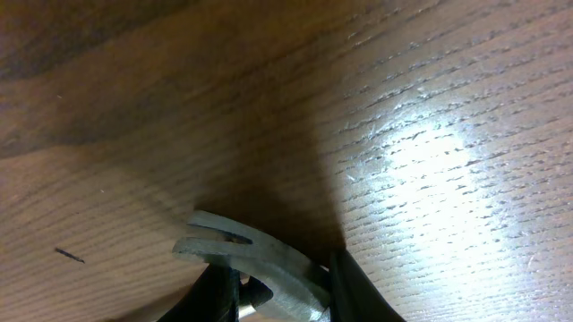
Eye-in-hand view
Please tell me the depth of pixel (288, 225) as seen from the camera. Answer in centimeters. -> 8.9 centimeters
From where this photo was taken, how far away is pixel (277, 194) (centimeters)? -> 8.2 centimeters
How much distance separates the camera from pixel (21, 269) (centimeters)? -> 10.8 centimeters
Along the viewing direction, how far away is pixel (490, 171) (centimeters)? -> 7.4 centimeters
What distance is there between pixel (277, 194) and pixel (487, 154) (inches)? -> 2.2 inches
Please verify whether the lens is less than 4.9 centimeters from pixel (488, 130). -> No
